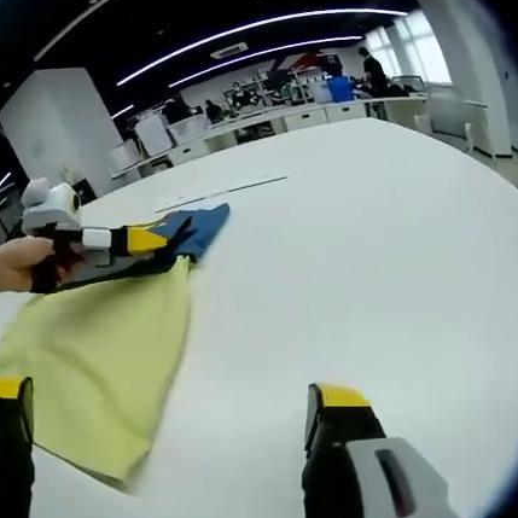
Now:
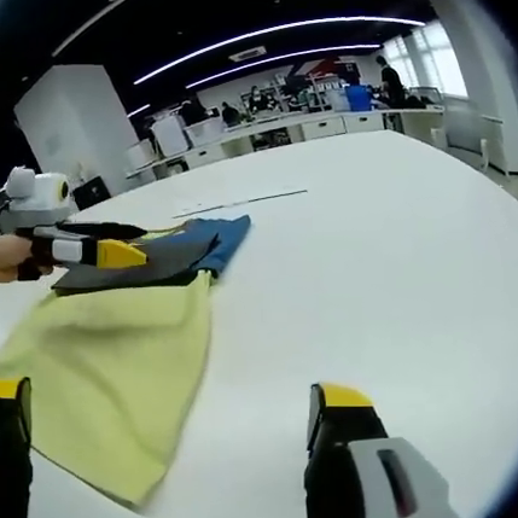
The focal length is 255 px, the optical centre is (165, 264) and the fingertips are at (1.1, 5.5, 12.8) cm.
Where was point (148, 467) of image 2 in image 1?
[132, 444]
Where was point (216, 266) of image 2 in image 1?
[195, 251]
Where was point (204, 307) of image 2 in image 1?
[183, 292]
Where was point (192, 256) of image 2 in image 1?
[172, 244]
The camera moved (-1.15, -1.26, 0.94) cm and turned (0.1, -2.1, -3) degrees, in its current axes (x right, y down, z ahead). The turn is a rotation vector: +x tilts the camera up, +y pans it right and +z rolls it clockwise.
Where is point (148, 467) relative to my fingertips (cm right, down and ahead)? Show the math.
Match in image 1: (132, 444)
Lens distortion: too large to triangulate
Depth ~ 12.3 cm
Right of the camera ~ -1.1 cm
Down from the camera ~ 12.8 cm
From the fingertips = (right, down, depth) - fingertips = (-1.1, 12.8, 12.3) - (1.1, 5.5, 12.8) = (-2.2, 7.3, -0.5) cm
Between the fingers? no
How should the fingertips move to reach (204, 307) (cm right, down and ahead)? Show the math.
Match in image 1: (183, 292)
Lens distortion: small
Corrected for the turn = (183, 292) rotated by (-0.1, 2.1, 3) degrees = (191, 294)
Disparity in x = 191 - 204 = -13 px
Pixels from centre = 191 - 165 = 26 px
Depth = (focal length * move right - pixels from centre * move ahead) / disparity = (255 * (-1.15) - 26 * 0.94) / (-13) = (-293.25 - 24.44) / (-13) = -317.69 / (-13) = 24.4 cm
Right of the camera = (x - centre x) * depth / focal length = (204 - 165) * 24.4 / 255 = 3.7 cm
Down from the camera = (y - centre y) * depth / focal length = (307 - 264) * 24.4 / 255 = 4.1 cm
From the fingertips = (right, down, depth) - fingertips = (3.7, 4.1, 24.4) - (1.1, 5.5, 12.8) = (2.6, -1.4, 11.6) cm
Between the fingers? no
